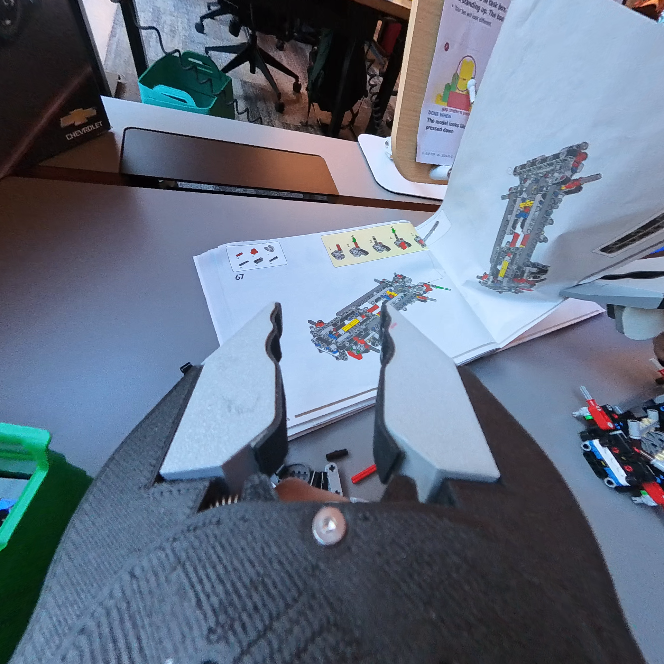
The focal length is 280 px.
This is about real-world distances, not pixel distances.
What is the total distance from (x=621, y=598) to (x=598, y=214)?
290 millimetres

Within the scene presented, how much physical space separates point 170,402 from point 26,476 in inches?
5.00

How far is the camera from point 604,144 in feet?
0.58

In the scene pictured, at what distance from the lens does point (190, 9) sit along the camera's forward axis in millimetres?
2443

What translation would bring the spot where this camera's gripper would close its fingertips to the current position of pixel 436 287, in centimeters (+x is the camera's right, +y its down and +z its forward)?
(11.7, -3.4, 15.9)

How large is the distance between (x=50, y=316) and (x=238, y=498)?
236 mm

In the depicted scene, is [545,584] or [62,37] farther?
[62,37]

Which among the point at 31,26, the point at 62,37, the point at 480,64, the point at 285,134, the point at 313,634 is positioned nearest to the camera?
the point at 313,634

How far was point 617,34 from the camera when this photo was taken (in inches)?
6.15

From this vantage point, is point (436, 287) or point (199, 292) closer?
point (199, 292)

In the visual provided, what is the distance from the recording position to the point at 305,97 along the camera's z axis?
84.78 inches

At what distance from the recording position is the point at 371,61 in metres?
2.27

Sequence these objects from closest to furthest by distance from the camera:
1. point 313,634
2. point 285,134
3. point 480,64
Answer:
point 313,634 → point 480,64 → point 285,134

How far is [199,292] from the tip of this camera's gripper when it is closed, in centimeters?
15.4

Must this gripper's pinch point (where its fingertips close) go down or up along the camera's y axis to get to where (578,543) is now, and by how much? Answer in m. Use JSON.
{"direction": "down", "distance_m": 0.054}

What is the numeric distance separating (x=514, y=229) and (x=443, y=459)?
0.870 feet

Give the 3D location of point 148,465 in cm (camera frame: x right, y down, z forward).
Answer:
(-4.2, 3.0, 6.3)

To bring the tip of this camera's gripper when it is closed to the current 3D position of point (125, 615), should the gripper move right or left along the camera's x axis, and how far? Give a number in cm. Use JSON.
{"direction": "left", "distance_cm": 3.0}

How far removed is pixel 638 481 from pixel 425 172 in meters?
0.38

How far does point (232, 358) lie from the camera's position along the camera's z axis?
95mm

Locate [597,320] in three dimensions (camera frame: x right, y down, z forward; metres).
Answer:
(0.385, -0.016, 0.403)

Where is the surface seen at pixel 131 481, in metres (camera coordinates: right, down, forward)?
(-0.044, 0.032, 0.060)

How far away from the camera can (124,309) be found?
223 millimetres

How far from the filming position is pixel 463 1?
272 millimetres

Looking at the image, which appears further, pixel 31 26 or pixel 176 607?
pixel 31 26

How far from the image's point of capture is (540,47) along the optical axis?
0.609ft

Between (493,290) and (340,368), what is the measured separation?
195 mm
